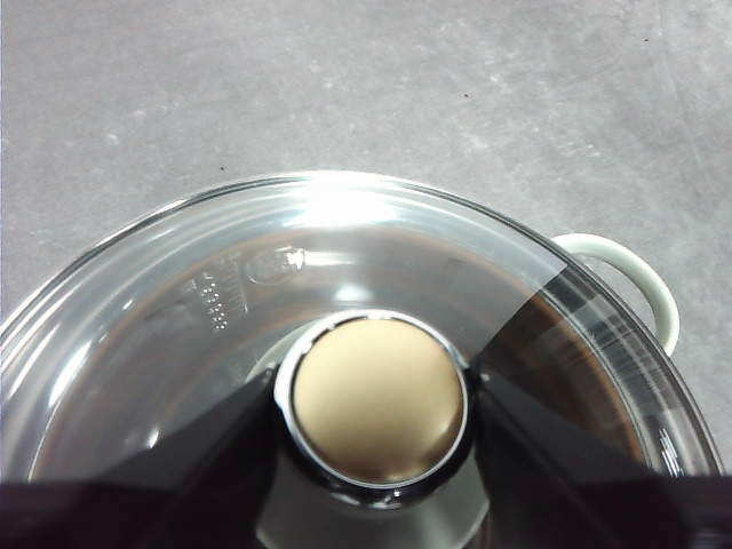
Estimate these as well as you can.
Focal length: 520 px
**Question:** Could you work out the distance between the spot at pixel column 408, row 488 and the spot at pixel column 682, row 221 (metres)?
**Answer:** Close to 0.398 metres.

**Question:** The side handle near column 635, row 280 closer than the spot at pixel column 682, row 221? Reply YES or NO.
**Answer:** YES

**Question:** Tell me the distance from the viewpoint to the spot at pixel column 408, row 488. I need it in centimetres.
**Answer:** 10.7 centimetres, roughly.

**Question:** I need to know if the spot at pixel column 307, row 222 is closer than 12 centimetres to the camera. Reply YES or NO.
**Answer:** NO

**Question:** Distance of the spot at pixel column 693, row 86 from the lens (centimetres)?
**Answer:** Estimated at 50.8 centimetres.

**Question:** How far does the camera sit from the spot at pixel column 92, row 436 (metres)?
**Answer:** Depth: 0.175 metres.

